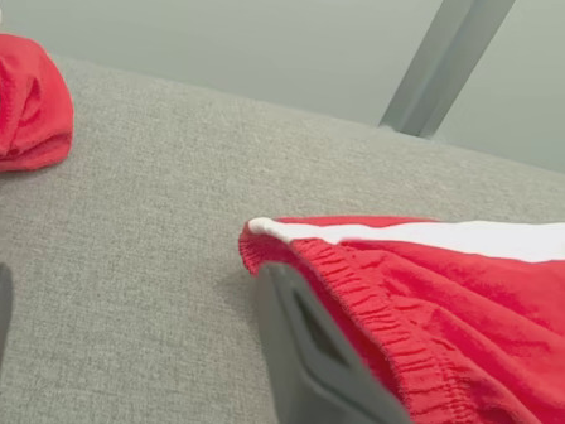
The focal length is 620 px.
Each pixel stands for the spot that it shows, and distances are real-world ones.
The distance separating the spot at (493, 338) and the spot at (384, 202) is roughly 14 centimeters.
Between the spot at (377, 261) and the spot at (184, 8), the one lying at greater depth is the spot at (184, 8).
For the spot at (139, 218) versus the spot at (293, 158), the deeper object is the spot at (293, 158).
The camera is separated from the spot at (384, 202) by 38 centimeters.
